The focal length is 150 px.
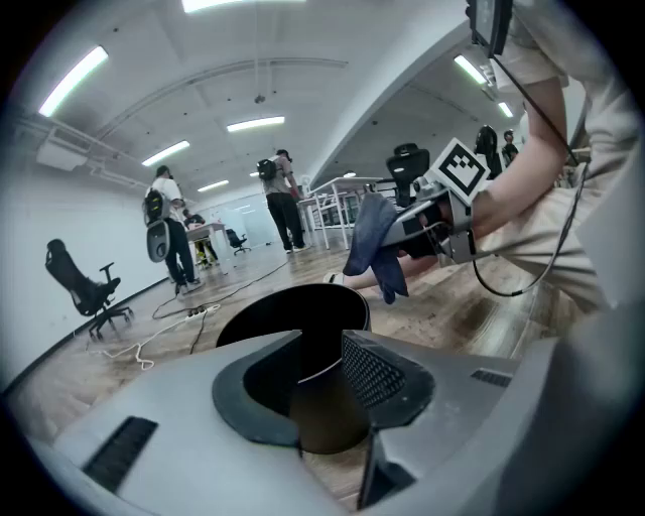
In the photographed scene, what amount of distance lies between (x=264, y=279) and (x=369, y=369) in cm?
136.1

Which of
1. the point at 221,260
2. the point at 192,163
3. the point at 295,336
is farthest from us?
the point at 192,163

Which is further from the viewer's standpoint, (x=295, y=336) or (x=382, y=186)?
(x=382, y=186)

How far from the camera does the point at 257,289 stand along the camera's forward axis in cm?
109.2

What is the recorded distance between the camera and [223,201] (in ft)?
15.45

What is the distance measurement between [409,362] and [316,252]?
1.89 meters

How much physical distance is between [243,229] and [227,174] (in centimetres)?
204.4

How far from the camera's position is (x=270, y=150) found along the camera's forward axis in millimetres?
3937

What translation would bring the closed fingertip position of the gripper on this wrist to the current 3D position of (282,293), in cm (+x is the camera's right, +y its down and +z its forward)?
(-8.6, 1.5, 16.9)

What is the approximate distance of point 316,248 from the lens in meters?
2.18

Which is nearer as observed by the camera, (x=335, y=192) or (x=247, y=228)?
(x=335, y=192)

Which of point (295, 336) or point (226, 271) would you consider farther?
point (226, 271)

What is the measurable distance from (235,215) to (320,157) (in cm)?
346.2

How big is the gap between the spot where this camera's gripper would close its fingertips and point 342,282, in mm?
507

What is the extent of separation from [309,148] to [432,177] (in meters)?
5.28

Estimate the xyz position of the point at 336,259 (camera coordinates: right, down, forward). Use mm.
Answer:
(116, 17, 1427)

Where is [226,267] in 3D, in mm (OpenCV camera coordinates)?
(-1422, 144, 2002)

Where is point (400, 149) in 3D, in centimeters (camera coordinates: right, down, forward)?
(87.5, -123.6, 141.7)

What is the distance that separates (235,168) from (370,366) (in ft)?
19.65

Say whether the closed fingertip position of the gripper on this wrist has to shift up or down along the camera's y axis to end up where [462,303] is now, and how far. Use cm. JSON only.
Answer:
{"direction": "down", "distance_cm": 11.3}

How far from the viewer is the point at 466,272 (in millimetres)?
604

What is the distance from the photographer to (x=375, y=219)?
203 millimetres

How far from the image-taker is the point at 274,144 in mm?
3721

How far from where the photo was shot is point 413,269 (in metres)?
0.42

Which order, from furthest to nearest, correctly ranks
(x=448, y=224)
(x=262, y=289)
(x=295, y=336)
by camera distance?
1. (x=262, y=289)
2. (x=448, y=224)
3. (x=295, y=336)

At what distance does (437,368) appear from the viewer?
4.7cm

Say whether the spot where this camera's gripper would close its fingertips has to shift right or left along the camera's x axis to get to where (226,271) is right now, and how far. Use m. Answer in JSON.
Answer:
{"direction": "left", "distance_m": 1.412}
